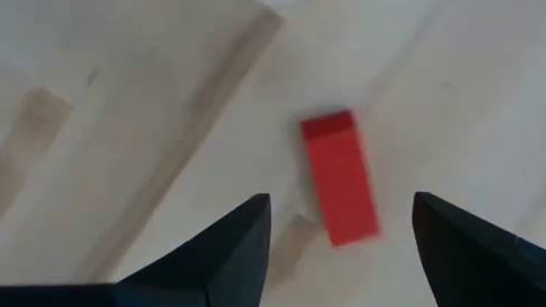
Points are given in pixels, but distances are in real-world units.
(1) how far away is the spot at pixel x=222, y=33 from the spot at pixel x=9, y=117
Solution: 8cm.
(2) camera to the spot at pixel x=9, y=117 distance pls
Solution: 14cm.
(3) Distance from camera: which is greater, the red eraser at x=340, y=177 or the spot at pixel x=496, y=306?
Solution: The red eraser at x=340, y=177.
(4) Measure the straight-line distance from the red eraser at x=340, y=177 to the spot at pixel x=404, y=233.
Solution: 4cm.
